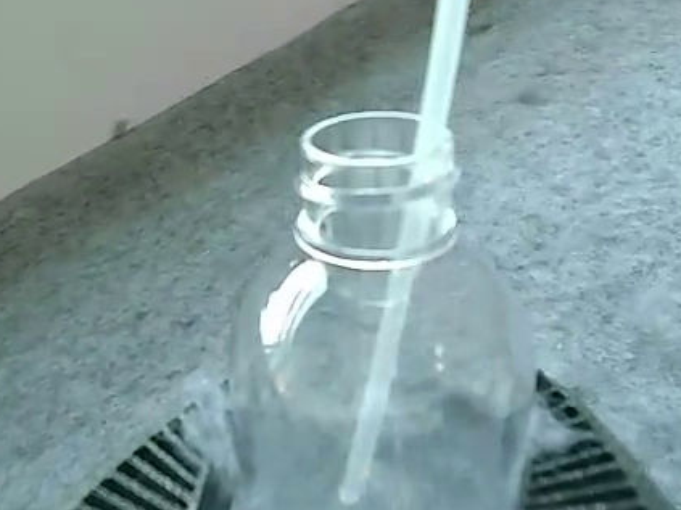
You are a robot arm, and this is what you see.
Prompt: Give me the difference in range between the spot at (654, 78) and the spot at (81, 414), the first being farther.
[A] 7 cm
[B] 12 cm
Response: [B] 12 cm

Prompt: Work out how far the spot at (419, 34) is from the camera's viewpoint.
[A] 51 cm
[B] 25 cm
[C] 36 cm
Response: [A] 51 cm

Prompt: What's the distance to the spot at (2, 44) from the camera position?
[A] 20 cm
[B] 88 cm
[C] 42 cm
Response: [C] 42 cm

